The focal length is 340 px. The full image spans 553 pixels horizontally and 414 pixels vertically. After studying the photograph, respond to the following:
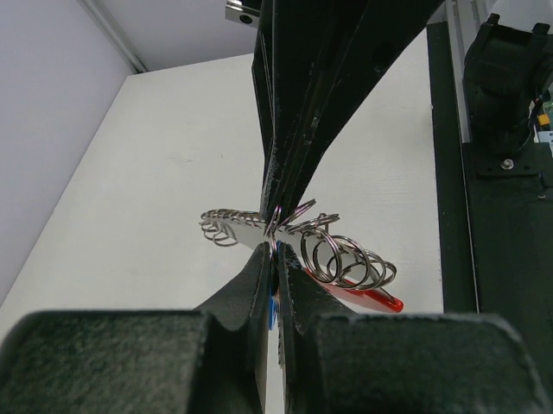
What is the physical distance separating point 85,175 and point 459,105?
0.694 metres

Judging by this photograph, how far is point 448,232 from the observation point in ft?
1.366

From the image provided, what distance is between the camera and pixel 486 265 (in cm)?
38.0

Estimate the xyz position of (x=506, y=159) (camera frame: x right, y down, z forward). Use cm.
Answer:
(28.7, -6.6, 42.2)

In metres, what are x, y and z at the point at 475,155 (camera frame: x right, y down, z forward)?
(0.260, -0.075, 0.444)

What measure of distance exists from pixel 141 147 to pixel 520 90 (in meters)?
0.624

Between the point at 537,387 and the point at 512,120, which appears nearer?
the point at 537,387

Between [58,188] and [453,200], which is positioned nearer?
[453,200]

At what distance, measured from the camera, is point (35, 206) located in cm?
62.9

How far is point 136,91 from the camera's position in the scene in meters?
0.789

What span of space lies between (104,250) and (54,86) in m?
0.358

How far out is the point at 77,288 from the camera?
54.4cm

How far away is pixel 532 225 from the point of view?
15.15 inches

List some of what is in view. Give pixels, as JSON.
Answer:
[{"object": "keyring", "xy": [270, 236]}]

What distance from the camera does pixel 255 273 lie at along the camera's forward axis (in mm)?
105

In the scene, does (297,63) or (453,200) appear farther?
(453,200)

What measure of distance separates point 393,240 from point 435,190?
91 millimetres

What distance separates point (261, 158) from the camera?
56.7 centimetres
